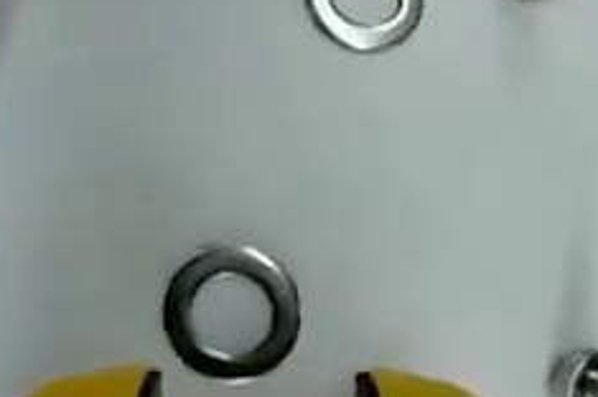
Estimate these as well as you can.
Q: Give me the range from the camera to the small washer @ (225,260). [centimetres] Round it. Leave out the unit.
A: 14
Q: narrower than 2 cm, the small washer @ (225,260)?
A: No
